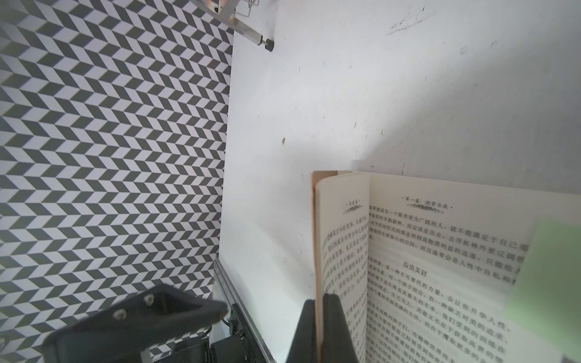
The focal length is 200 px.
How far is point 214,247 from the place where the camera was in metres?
0.644

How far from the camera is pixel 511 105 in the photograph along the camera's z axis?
0.366 ft

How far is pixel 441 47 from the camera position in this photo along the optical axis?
0.140 metres

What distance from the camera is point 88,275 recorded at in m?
0.475

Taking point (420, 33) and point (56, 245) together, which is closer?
point (420, 33)

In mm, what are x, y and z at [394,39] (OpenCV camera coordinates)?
(82, -114, 169)

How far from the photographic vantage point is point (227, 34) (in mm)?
551

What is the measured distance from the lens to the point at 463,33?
13.0cm

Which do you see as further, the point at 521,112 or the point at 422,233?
the point at 422,233

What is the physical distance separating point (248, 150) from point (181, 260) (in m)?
0.396

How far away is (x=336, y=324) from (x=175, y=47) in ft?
2.070

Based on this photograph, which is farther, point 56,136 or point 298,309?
point 56,136

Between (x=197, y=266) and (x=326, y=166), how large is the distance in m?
0.578

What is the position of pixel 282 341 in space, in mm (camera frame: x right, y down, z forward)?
(-5, 49, 68)

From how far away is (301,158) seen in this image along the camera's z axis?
269mm

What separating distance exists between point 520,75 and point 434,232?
0.093 m

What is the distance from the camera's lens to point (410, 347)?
0.148 metres
